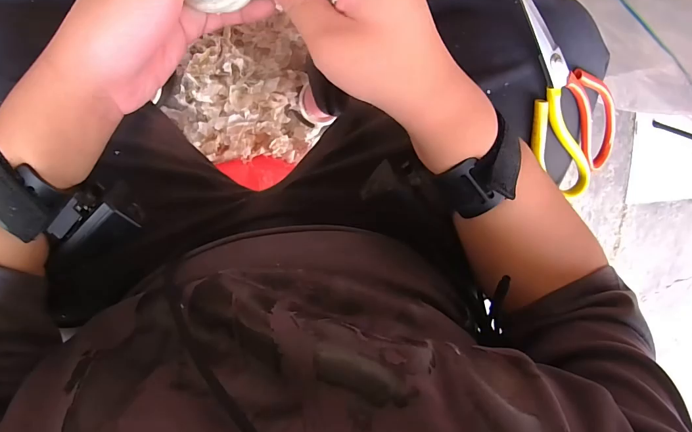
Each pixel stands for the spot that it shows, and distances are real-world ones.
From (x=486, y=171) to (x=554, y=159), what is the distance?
4.28 inches

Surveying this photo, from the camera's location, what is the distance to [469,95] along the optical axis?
8.33 inches

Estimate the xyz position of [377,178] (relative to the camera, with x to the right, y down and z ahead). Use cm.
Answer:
(2.2, -2.5, 27.5)

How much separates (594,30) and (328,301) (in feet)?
1.002

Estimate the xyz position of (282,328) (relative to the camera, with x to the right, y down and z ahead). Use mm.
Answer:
(-30, 53, 184)

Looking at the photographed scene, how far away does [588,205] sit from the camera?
984mm

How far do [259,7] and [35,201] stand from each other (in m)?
0.163

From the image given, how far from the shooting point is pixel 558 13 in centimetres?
24.9

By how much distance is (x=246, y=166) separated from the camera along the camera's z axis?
0.642 meters

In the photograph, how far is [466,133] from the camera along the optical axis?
216 mm

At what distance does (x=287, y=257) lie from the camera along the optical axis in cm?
25.0

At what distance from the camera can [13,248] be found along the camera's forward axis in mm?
159

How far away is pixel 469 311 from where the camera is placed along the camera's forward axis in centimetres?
28.8

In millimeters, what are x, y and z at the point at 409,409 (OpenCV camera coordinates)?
(28, 81, 156)

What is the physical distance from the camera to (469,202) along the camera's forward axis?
0.237m
